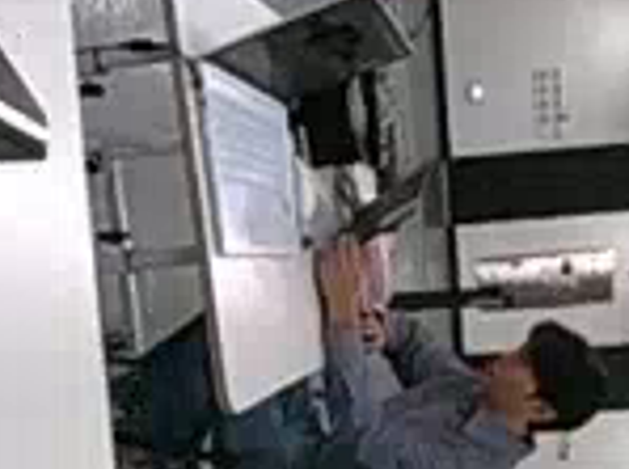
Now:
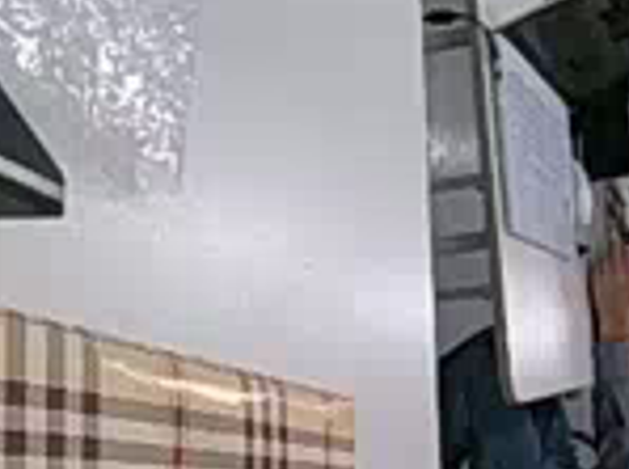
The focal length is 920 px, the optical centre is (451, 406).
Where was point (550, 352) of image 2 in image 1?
[272, 352]
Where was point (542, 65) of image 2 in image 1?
[253, 78]
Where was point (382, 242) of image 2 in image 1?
[49, 394]
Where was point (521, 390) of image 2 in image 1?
[238, 400]
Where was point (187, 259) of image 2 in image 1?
out of view
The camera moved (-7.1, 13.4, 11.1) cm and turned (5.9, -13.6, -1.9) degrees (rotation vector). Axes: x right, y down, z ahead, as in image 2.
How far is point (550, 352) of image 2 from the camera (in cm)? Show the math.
In image 1: (272, 352)
Lens distortion: small
With the camera's turn undone = (272, 352) rotated by (-5.9, 13.6, 1.9) degrees = (493, 445)
Disparity in y = 445 - 352 = 93 px
Pixels from centre = 445 - 406 = 39 px
Depth = (focal length * move down - pixels from centre * move ahead) / disparity = (920 * 13.4 - 39 * 11.1) / 93 = (12328 - 432.9) / 93 = 11895.1 / 93 = 127.9 cm
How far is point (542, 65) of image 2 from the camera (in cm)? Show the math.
In image 1: (253, 78)
Lens distortion: small
With the camera's turn undone = (253, 78) rotated by (-5.9, 13.6, 1.9) degrees = (486, 185)
Disparity in y = 185 - 65 = 120 px
Pixels from centre = 185 - 406 = -221 px
Depth = (focal length * move down - pixels from centre * move ahead) / disparity = (920 * 13.4 - (-221) * 11.1) / 120 = (12328 - (-2453.1)) / 120 = 14781.1 / 120 = 123.2 cm
